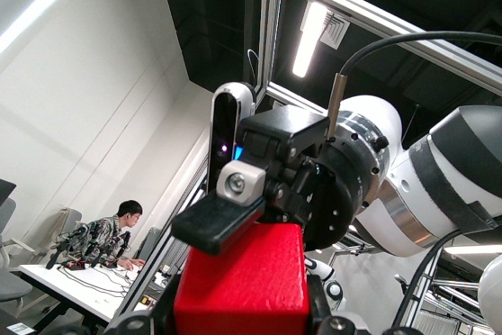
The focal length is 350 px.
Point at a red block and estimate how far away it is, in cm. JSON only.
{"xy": [241, 303], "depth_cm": 11.6}
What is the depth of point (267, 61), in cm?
121.3
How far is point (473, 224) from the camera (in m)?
0.29
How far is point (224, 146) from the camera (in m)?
0.19
